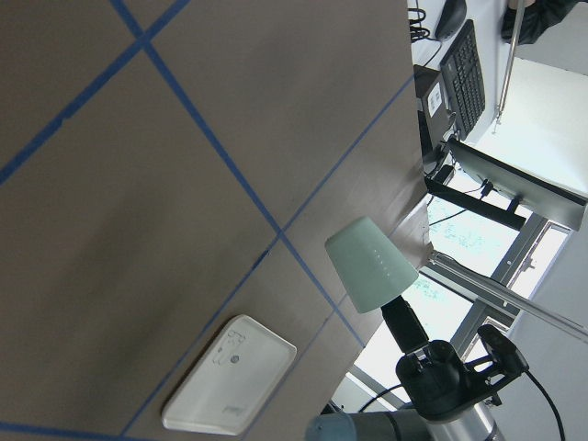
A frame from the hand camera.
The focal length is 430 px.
Comparing how far the surface at (x=21, y=156) and the surface at (x=248, y=175) are from the camera, the farther is the surface at (x=248, y=175).
Comparing how far the surface at (x=509, y=26) and the surface at (x=398, y=265) are from the camera, the farther is the surface at (x=509, y=26).
Comparing how far the surface at (x=153, y=270) and the surface at (x=387, y=226) are from the camera, the farther is the surface at (x=387, y=226).
The surface at (x=232, y=224) has a depth from the camera of 0.620 meters.
From the surface at (x=398, y=265) to the surface at (x=248, y=175) it is 0.261 meters.
